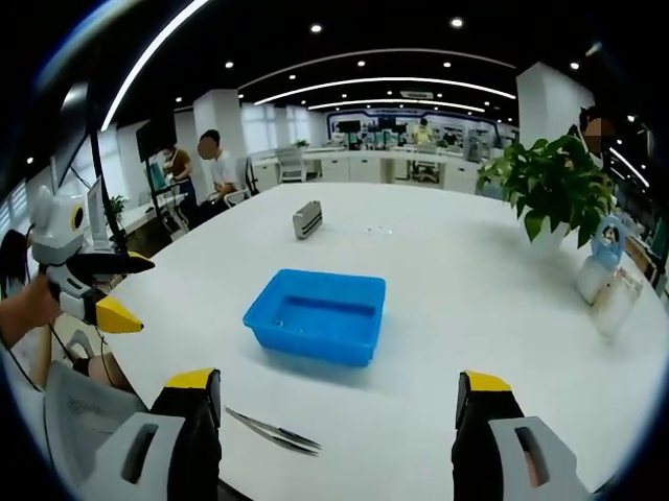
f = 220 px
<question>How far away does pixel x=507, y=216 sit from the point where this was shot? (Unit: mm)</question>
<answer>~632 millimetres.</answer>
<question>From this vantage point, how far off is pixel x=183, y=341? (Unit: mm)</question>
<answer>~286 millimetres.</answer>
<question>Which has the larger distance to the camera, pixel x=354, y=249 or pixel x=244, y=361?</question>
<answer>Pixel x=354, y=249.</answer>
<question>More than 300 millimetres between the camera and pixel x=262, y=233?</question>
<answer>Yes.</answer>
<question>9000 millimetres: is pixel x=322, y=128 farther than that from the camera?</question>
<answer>No.</answer>
